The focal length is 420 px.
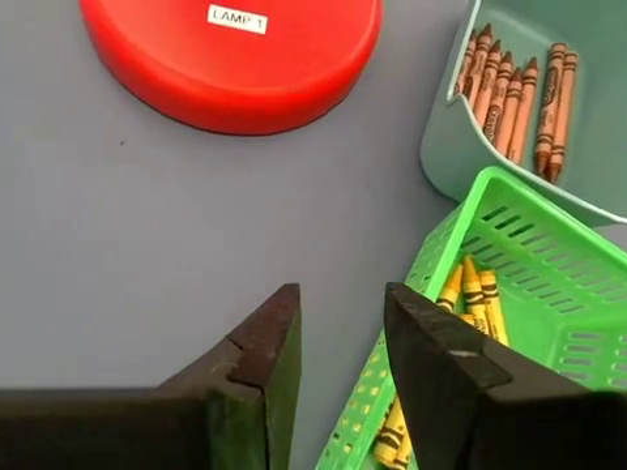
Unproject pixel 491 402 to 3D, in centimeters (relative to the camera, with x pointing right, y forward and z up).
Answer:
(2.4, 5.8, -2.3)

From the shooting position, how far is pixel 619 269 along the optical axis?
0.177 m

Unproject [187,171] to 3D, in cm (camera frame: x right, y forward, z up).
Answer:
(-5.7, 19.3, 2.9)

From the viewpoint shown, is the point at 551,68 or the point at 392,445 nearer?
the point at 392,445

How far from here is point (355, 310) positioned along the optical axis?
196mm

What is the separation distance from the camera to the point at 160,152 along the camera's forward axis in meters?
0.192

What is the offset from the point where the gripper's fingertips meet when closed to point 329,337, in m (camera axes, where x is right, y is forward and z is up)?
(-0.001, 0.081, -0.027)

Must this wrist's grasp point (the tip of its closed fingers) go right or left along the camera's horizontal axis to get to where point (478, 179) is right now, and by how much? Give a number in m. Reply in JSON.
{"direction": "right", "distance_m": 0.054}

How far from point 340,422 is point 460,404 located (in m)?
0.121

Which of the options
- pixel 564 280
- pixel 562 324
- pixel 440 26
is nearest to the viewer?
pixel 564 280

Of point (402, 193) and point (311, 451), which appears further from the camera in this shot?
point (402, 193)

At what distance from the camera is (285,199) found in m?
0.201

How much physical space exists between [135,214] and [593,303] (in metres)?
0.213

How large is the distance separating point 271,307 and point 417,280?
0.347ft

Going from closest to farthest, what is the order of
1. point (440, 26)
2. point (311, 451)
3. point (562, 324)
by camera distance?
point (311, 451)
point (562, 324)
point (440, 26)

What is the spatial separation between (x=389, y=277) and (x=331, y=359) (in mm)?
48

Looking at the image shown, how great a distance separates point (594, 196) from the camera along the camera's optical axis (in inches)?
8.54

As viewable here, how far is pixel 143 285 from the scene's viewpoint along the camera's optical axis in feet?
0.579

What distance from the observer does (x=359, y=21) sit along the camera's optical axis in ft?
0.675

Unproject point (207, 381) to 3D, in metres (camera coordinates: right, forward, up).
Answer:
(-0.015, 0.060, -0.021)

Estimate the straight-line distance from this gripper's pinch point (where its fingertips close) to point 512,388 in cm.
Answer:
5.5

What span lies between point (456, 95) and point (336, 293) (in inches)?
3.90

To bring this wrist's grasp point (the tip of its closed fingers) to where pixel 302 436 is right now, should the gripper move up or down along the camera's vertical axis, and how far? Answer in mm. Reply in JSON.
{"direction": "down", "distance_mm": 66}

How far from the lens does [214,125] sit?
7.58 inches

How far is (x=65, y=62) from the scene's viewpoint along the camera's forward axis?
0.191m

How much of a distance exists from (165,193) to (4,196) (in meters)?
0.063

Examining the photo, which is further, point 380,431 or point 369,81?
point 369,81
